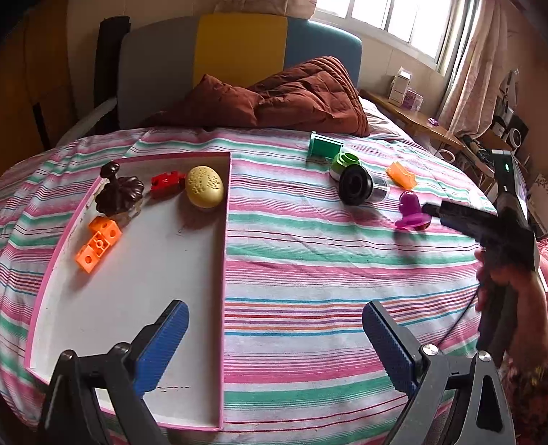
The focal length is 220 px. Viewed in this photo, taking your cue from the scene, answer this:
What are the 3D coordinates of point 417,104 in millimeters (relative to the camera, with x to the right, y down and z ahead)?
(986, -844, 1126)

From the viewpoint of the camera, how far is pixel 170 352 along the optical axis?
3.10 inches

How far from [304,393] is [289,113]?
45.8 centimetres

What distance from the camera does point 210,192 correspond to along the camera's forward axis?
228 mm

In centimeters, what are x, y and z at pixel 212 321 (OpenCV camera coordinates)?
(-5.0, 7.9, 16.0)

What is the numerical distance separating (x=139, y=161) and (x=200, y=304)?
231mm

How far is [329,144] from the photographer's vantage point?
36.6 centimetres

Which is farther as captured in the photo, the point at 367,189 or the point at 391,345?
the point at 367,189

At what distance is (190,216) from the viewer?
234mm

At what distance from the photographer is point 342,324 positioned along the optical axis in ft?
0.567

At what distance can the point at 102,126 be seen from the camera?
0.754 m

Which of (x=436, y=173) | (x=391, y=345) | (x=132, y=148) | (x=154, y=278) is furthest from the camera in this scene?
(x=436, y=173)

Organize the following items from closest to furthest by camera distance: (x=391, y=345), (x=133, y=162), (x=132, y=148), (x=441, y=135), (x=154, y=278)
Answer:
1. (x=391, y=345)
2. (x=154, y=278)
3. (x=133, y=162)
4. (x=132, y=148)
5. (x=441, y=135)

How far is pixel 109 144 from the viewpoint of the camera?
0.352 m

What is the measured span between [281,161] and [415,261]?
0.252 m

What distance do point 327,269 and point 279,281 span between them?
5.4 centimetres

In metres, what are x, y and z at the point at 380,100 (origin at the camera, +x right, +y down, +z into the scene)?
(0.583, -0.689, 0.983)

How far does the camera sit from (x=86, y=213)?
20.4 cm

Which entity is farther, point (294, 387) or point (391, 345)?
point (294, 387)

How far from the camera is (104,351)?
0.119 m

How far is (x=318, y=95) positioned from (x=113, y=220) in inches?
20.43

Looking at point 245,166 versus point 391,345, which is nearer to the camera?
point 391,345

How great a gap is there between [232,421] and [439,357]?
0.140m
